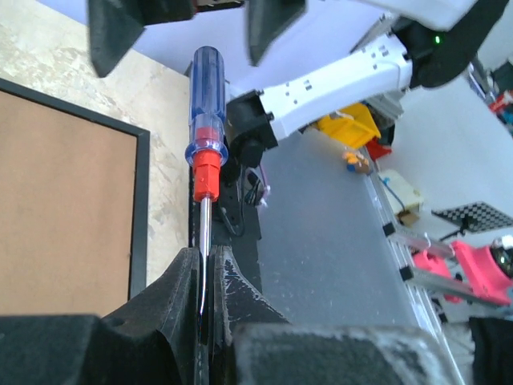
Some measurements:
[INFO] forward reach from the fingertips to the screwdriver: 4 cm.
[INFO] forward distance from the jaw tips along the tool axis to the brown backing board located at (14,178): 19 cm.
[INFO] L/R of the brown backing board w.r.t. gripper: Left.
